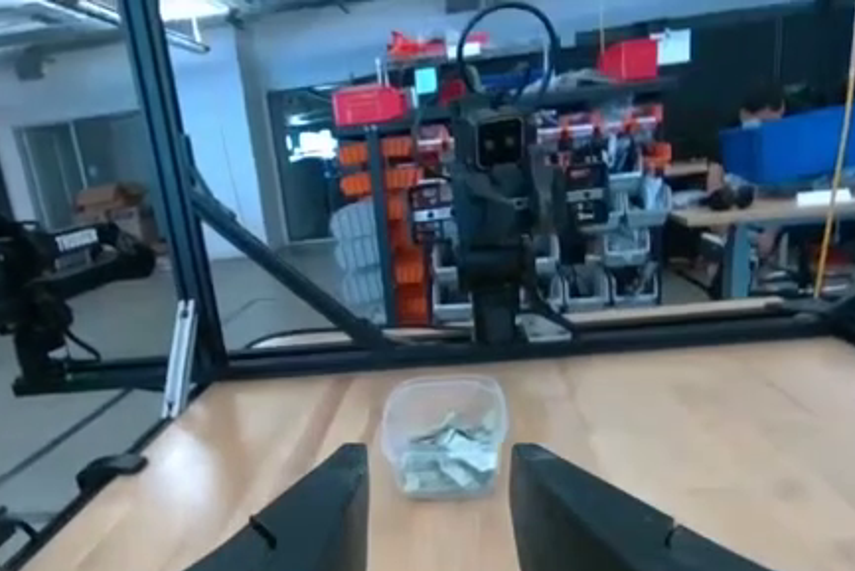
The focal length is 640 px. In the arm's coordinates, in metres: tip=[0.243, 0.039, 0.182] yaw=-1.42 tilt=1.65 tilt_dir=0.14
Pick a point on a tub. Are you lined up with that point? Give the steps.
Tub: pixel (447, 445)
Where the gripper would land if it went straight down: below the image
Error right in the image ≈ 0.025 m
Error up in the image ≈ 0.350 m
Image right, in the arm's axes = (cos(yaw), sin(yaw)) = (cos(-1.42), sin(-1.42)) = (0.150, -0.989)
Image up, in the arm's axes = (-sin(yaw), cos(yaw)) = (0.989, 0.150)
Move = error right × image right + error up × image up = 0.025 × (0.150, -0.989) + 0.350 × (0.989, 0.150) = (0.350, 0.028) m
Goal = tip + move = (0.243, 0.039) + (0.350, 0.028) = (0.593, 0.067) m
Length of the move = √(0.350² + 0.028²) = 0.351 m
Lined up (within 0.02 m)? 0.351 ≥ 0.02, so no
